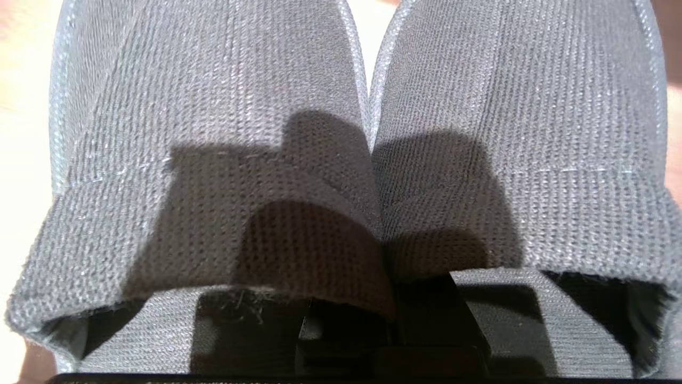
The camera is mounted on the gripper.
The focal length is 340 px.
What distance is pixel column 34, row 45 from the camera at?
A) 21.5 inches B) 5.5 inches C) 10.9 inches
A) 21.5 inches
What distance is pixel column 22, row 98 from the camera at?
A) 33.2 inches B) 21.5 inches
B) 21.5 inches
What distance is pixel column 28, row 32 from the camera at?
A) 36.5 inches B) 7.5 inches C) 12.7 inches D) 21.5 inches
D) 21.5 inches
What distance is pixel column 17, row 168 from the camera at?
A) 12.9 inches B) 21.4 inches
B) 21.4 inches
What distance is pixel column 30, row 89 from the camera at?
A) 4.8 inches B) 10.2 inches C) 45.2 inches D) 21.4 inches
D) 21.4 inches
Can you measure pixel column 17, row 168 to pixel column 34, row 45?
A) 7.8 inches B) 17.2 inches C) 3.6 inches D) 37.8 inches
A) 7.8 inches
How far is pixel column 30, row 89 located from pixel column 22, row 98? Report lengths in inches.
0.8 inches.
